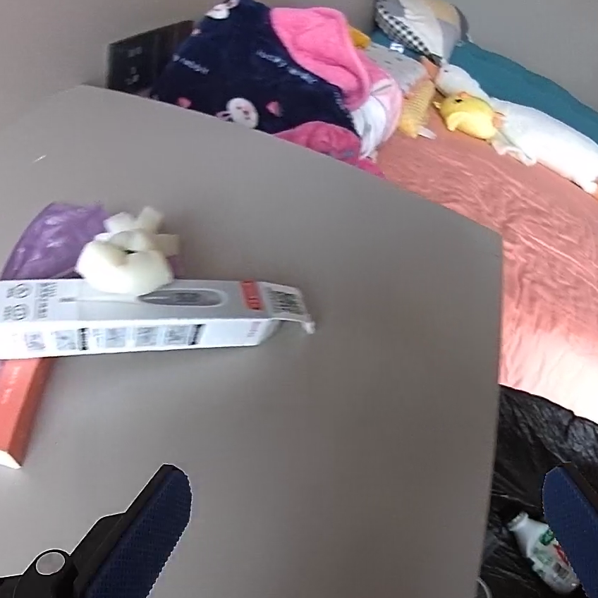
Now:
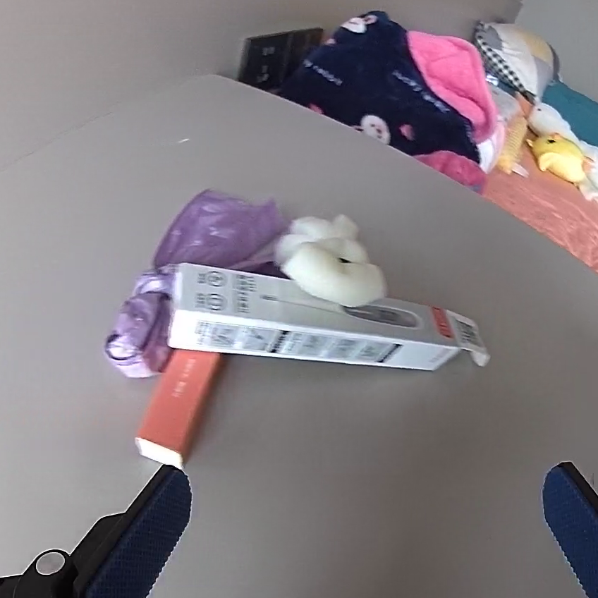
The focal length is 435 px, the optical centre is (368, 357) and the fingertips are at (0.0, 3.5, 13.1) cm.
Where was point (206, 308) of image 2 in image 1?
[13, 319]
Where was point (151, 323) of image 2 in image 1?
out of view
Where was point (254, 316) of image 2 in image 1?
[54, 319]
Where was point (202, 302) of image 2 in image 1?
[9, 314]
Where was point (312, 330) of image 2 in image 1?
[108, 323]
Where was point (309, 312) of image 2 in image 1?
[105, 307]
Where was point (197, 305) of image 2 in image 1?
[5, 318]
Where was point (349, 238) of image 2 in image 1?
[143, 228]
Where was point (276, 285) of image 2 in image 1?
[75, 286]
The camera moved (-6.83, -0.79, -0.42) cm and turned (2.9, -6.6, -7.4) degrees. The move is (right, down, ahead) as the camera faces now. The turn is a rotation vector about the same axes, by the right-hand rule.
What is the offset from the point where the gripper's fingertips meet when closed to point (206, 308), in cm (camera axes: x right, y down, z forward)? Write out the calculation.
Match in image 1: (13, 319)
Lens distortion: too large to triangulate
Depth ~ 15.8 cm
Right of the camera ~ -6.2 cm
Down from the camera ~ -1.9 cm
From the fingertips = (right, down, depth) - fingertips = (-6.2, -1.9, 15.8) - (0.0, 3.5, 13.1) = (-6.2, -5.4, 2.7) cm
If I closed now, would that point be between the fingertips? no
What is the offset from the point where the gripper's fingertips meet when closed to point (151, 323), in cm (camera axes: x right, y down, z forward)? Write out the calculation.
Match in image 1: out of view, so can't triangulate
Depth ~ 17.5 cm
Right of the camera ~ -9.6 cm
Down from the camera ~ -1.5 cm
From the fingertips = (right, down, depth) - fingertips = (-9.6, -1.5, 17.5) - (0.0, 3.5, 13.1) = (-9.6, -5.0, 4.4) cm
If I closed now, would that point be between the fingertips? no
